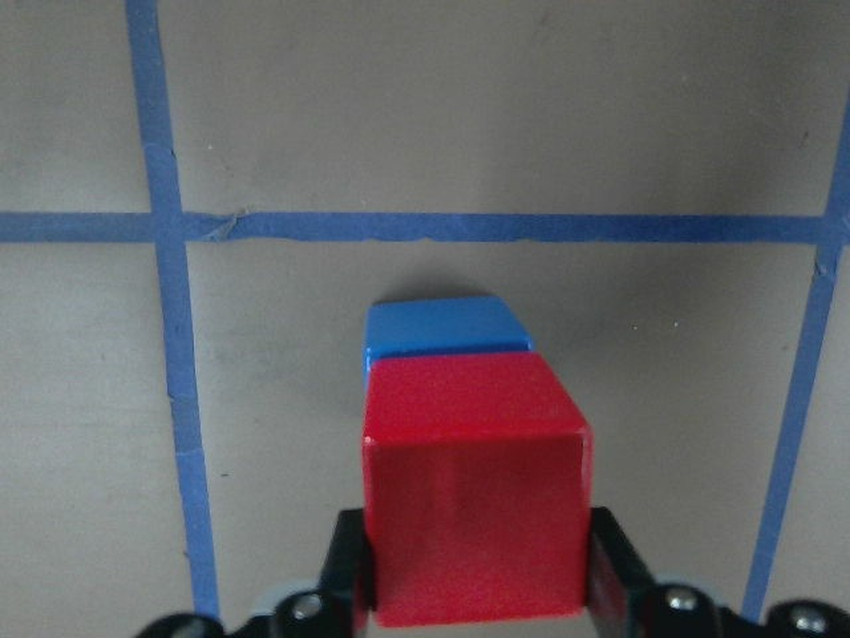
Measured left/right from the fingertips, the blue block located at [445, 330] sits 0.7 cm to the left.
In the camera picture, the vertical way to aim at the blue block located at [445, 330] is up.
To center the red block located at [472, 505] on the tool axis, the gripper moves 0.2 cm to the left and 2.1 cm up.
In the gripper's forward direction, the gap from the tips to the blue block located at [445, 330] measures 3.4 cm.
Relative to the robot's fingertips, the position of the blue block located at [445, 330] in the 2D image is higher.
